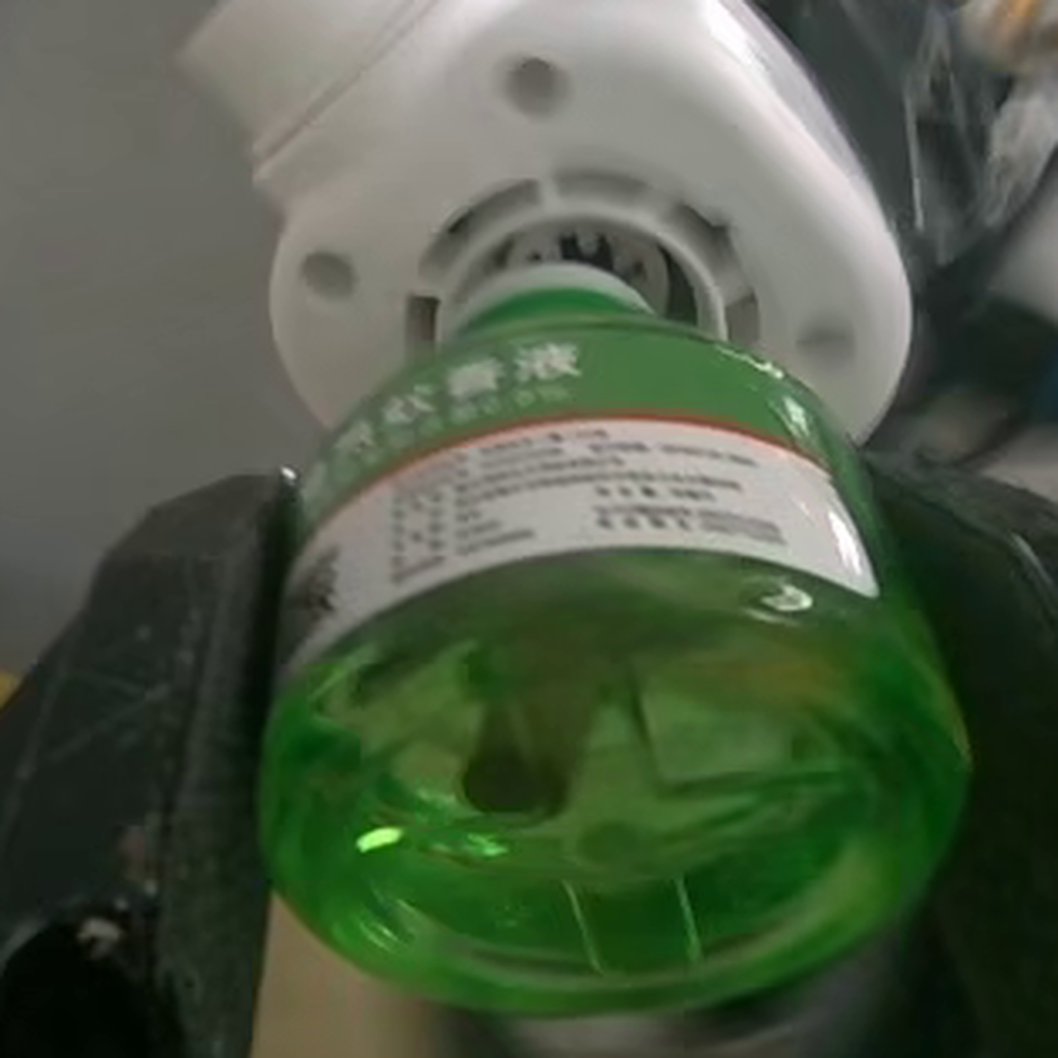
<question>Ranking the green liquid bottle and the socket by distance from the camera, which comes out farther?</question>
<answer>The socket</answer>
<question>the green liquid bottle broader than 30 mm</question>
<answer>Yes</answer>
